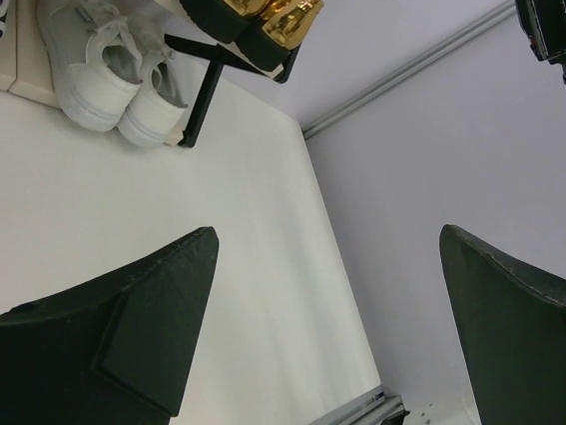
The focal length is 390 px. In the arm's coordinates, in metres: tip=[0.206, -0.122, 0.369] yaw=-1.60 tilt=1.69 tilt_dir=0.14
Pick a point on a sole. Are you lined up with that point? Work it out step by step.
Sole: at (218, 20)
Spot straight below the gripper: left of the picture
Gap right in the picture ≈ -0.066 m, ignoring height (the point only appears right of the landing spot because of the viewpoint)
Gap up in the picture ≈ 0.295 m
Picture right, in the arm's axes = (cos(yaw), sin(yaw)) = (cos(-1.60), sin(-1.60)) = (-0.029, -1.000)
Picture up, in the arm's axes = (-sin(yaw), cos(yaw)) = (1.000, -0.029)
Move = gap right × picture right + gap up × picture up = -0.066 × (-0.029, -1.000) + 0.295 × (1.000, -0.029) = (0.297, 0.057) m
Goal = tip + move = (0.206, -0.122) + (0.297, 0.057) = (0.503, -0.065) m
Distance to move = √(0.297² + 0.057²) = 0.302 m
Lined up (within 0.02 m)? 0.302 ≥ 0.02, so no
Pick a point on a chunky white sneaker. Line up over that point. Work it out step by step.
Chunky white sneaker: at (94, 54)
Spot straight below the gripper: left of the picture
Gap right in the picture ≈ -0.126 m, ignoring height (the point only appears right of the landing spot because of the viewpoint)
Gap up in the picture ≈ 0.333 m
Picture right, in the arm's axes = (cos(yaw), sin(yaw)) = (cos(-1.60), sin(-1.60)) = (-0.029, -1.000)
Picture up, in the arm's axes = (-sin(yaw), cos(yaw)) = (1.000, -0.029)
Move = gap right × picture right + gap up × picture up = -0.126 × (-0.029, -1.000) + 0.333 × (1.000, -0.029) = (0.337, 0.116) m
Goal = tip + move = (0.206, -0.122) + (0.337, 0.116) = (0.543, -0.006) m
Distance to move = √(0.337² + 0.116²) = 0.356 m
Lined up before moving (within 0.02 m)? 0.356 ≥ 0.02, so no
